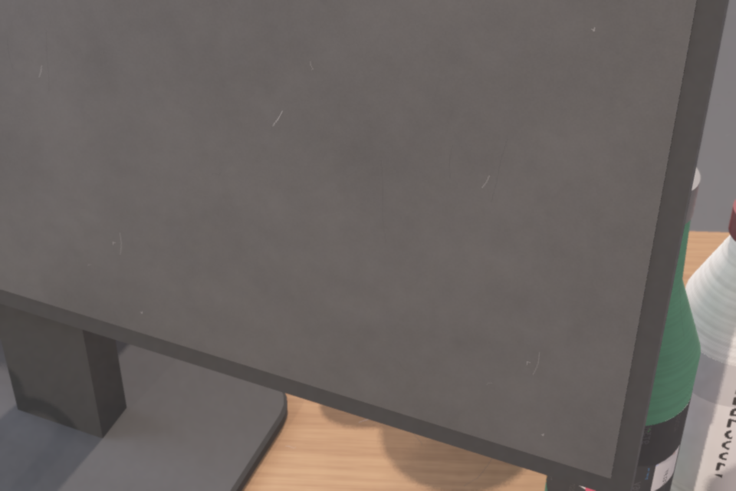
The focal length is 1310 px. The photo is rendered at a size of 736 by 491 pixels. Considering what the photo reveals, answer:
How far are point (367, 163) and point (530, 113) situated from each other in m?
0.074

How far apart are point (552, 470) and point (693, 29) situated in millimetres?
226

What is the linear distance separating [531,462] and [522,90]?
7.40 inches

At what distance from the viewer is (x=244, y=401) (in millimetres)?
733

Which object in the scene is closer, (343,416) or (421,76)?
(421,76)

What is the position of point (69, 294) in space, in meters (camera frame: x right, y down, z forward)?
(-0.144, 0.024, 0.631)

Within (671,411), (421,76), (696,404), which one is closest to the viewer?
(421,76)

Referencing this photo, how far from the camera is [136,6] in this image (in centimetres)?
50.6

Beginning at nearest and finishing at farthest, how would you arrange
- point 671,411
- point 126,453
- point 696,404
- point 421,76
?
point 421,76, point 671,411, point 696,404, point 126,453

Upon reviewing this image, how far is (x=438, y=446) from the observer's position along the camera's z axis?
72.1 cm

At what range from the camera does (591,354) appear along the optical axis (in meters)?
0.519

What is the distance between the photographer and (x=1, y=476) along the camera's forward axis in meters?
0.692

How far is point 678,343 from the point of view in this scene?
22.06 inches

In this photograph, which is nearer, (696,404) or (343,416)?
(696,404)

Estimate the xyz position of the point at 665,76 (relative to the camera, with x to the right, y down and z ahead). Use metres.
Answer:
(0.098, -0.056, 0.432)

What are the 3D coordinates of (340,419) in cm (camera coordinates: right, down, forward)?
(-1.5, 9.8, 73.7)

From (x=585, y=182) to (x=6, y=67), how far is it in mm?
251

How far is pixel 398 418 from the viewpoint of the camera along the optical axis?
1.934 feet

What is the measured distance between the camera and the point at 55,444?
70.9 cm

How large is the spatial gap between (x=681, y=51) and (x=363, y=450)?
0.358 metres

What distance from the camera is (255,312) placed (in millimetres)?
584

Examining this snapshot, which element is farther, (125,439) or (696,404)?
(125,439)

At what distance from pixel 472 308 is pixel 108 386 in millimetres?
256
